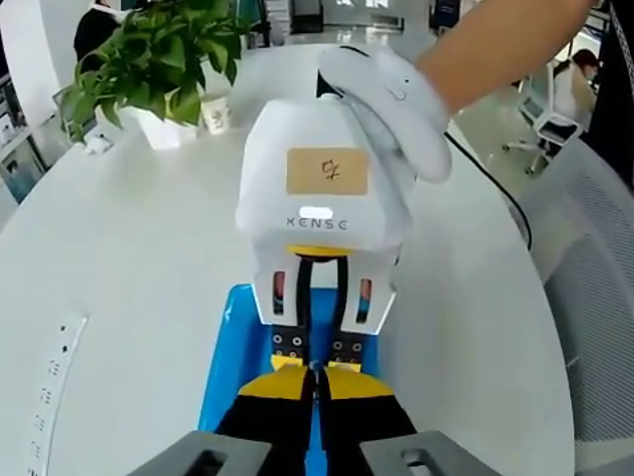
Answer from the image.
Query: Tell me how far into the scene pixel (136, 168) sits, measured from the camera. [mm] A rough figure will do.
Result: 481mm
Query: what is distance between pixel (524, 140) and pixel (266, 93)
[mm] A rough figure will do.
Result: 2516mm
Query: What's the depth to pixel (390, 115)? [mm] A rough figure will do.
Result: 84mm
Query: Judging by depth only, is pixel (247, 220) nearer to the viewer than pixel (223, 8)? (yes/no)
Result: yes
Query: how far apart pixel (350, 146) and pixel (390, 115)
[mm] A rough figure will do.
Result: 19mm
